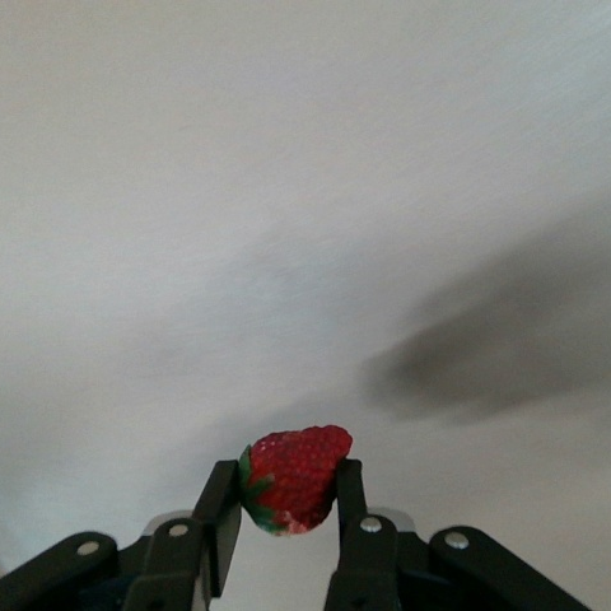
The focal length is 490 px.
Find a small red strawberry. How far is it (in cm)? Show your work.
Position in the image: (289, 467)
Opposite edges: (294, 432), (302, 532)
Apparent span = sqrt((302 - 294)**2 + (532 - 432)**2) = 100 px
Physical span ~ 3.0 cm
Depth = focal length * physical span / apparent span = 490 * 3.0 / 100 = 14.7 cm
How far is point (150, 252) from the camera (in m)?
0.222
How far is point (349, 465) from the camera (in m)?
0.156
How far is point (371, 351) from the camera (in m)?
0.195
